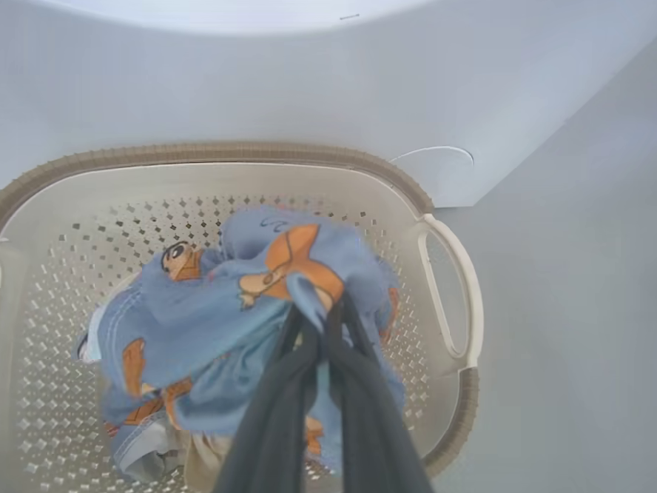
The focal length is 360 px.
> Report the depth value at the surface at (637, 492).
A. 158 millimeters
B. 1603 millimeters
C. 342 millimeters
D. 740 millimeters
C
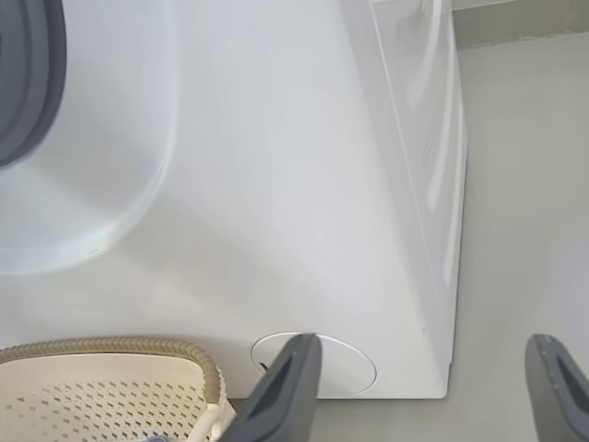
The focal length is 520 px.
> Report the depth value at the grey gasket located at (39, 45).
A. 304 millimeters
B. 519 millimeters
A
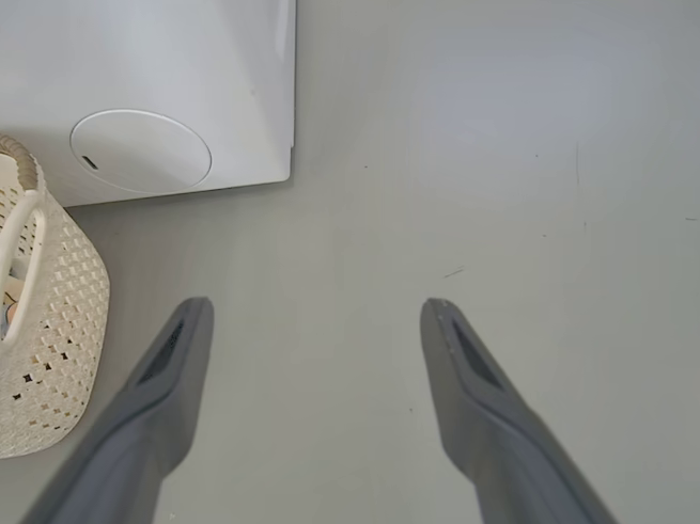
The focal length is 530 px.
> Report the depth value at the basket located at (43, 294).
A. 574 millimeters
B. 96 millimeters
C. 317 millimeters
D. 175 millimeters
C
